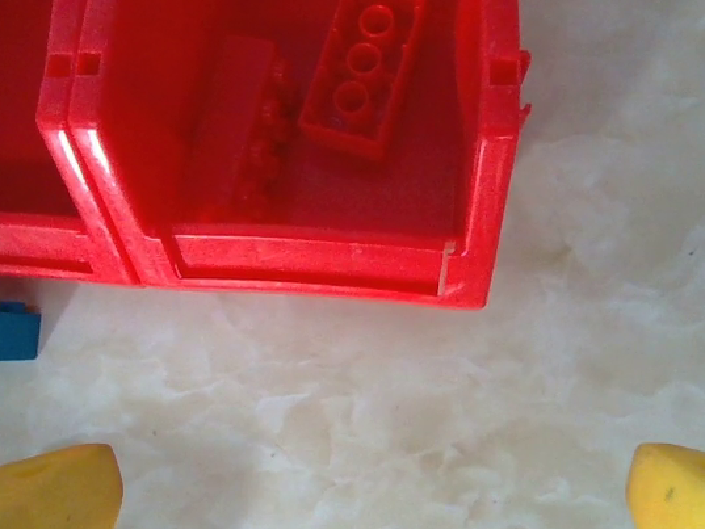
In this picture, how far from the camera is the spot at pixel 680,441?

7.1 in

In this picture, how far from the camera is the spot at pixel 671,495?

3.1 in

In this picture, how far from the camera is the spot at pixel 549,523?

7.2 in

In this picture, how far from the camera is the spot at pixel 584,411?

7.3 in

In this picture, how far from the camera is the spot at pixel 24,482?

3.0 in

